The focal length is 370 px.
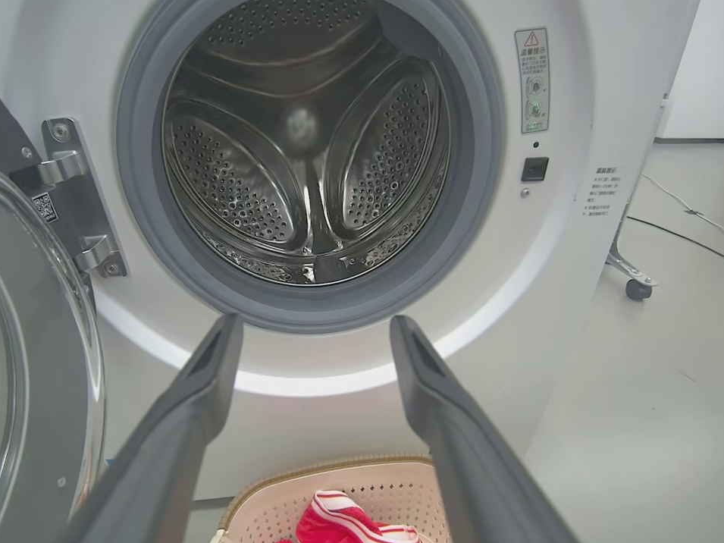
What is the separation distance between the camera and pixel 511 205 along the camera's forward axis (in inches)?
13.31

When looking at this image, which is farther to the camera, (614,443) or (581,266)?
(614,443)

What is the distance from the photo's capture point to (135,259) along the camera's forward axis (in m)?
0.307

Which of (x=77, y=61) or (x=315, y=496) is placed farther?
(x=315, y=496)

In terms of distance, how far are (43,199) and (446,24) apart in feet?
0.979

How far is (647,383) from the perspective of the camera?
0.825m

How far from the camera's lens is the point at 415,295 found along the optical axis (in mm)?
366

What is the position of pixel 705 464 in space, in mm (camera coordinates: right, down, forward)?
(597, 335, 661)

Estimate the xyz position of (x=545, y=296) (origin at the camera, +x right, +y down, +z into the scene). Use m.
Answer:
(0.175, 0.024, 0.374)

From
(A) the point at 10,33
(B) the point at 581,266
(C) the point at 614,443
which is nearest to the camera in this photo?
(A) the point at 10,33

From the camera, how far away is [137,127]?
260 millimetres

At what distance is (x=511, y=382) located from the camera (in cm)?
43.9

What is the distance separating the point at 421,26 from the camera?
277 mm

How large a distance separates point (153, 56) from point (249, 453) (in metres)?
0.421

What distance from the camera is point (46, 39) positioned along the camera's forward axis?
0.220 metres

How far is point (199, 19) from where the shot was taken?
23.0 centimetres

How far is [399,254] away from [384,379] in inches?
5.29

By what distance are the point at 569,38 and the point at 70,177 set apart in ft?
1.217

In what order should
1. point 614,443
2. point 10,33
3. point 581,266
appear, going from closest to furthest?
point 10,33
point 581,266
point 614,443

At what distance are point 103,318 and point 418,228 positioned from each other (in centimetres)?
32.1

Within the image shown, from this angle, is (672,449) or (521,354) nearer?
(521,354)

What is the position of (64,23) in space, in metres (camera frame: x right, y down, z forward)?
(-0.189, -0.160, 0.219)

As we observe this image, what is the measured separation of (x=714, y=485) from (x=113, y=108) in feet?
3.175
